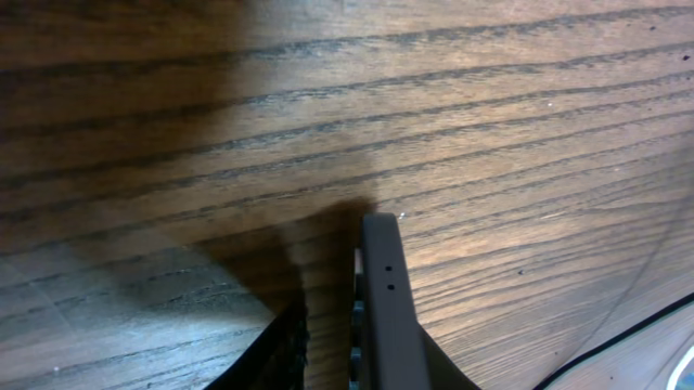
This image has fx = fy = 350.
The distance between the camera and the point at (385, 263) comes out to 7.2 centimeters.
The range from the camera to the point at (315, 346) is 10.8 centimeters.
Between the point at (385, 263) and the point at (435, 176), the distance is 3.1 centimeters.
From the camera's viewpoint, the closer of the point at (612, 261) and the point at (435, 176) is the point at (435, 176).
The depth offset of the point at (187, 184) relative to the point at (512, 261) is -6.7 centimeters.
